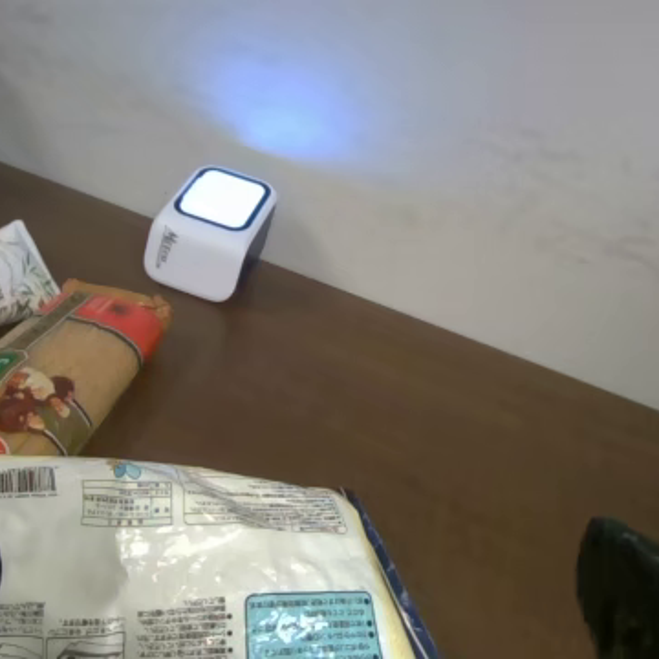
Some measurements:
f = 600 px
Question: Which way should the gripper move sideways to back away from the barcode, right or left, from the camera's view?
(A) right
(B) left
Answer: A

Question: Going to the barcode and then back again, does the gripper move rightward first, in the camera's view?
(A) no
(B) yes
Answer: A

